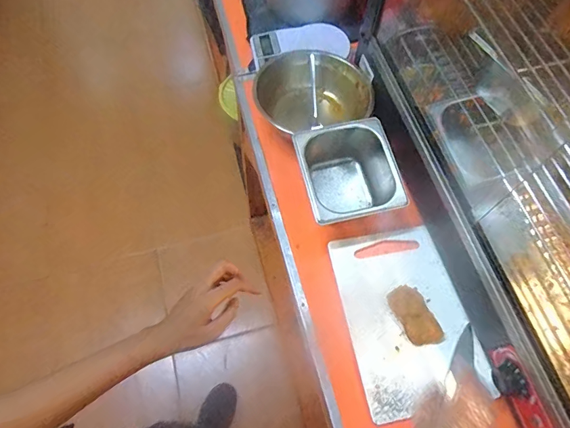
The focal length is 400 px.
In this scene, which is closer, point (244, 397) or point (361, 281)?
point (361, 281)

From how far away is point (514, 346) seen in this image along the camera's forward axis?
1.885 ft

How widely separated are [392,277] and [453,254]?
0.119 m

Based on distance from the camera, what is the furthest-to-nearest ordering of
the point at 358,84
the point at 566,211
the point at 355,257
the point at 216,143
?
the point at 216,143 > the point at 358,84 > the point at 355,257 > the point at 566,211

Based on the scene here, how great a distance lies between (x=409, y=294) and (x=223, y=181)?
1576mm

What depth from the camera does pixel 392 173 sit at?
2.263ft

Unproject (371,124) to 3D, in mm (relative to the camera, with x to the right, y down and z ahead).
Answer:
(156, -161, 724)

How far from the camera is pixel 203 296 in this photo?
538 mm

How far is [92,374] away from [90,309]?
152.3 centimetres

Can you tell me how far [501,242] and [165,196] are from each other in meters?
1.772

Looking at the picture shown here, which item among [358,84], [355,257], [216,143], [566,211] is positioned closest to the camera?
[566,211]

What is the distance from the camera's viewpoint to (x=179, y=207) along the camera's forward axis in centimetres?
212.5

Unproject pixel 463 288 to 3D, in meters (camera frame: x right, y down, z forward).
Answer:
(0.313, 0.131, 0.707)

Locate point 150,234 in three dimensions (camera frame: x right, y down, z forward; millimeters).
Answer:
(-703, 108, 2111)

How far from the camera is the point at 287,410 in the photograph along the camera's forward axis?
138.2 centimetres

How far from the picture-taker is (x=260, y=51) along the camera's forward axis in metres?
0.926

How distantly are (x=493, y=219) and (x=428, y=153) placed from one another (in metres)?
0.157

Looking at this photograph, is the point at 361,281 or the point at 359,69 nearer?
the point at 361,281

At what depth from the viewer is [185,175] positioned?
2.089 m

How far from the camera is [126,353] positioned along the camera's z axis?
504 mm

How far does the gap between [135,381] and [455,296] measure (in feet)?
3.822

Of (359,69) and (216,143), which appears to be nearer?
(359,69)

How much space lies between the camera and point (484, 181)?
0.685 metres
